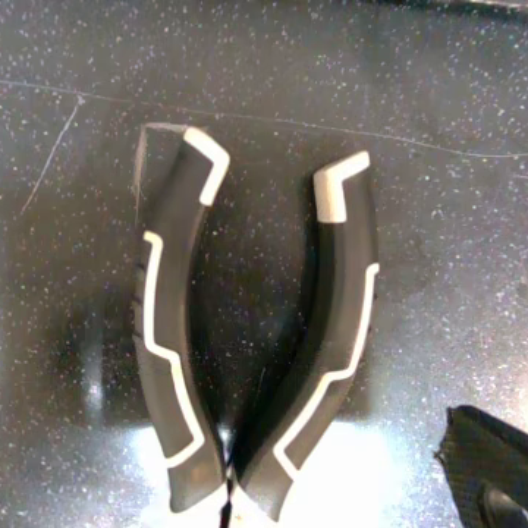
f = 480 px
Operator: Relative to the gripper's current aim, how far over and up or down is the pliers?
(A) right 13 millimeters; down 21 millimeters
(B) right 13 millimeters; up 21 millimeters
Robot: (A)
